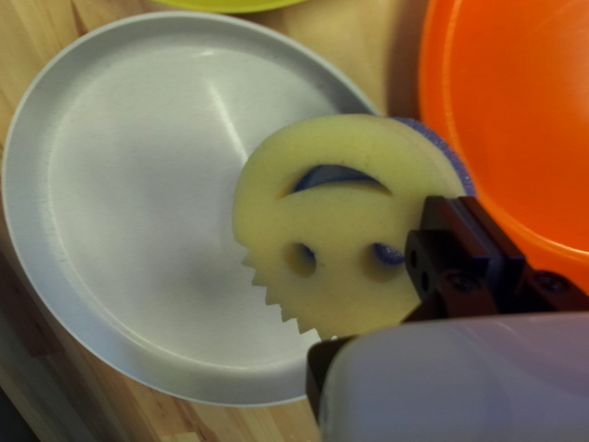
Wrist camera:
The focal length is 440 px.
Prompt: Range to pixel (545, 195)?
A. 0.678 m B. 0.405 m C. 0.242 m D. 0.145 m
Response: C.

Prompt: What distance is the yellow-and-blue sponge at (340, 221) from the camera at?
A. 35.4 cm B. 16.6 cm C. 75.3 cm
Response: B.

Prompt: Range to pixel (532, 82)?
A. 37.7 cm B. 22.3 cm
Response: B.

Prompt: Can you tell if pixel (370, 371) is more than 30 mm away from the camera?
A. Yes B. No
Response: A.

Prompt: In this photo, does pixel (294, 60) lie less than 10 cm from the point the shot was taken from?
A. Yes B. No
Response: B.

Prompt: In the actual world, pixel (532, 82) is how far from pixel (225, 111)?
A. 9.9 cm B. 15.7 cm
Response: B.

